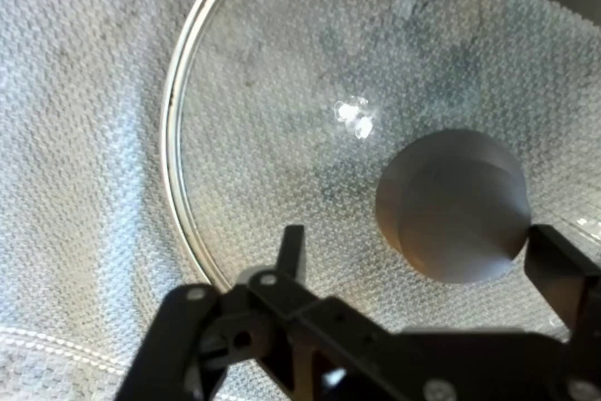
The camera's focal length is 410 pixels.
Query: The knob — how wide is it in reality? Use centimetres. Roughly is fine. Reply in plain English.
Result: My estimate is 6cm.
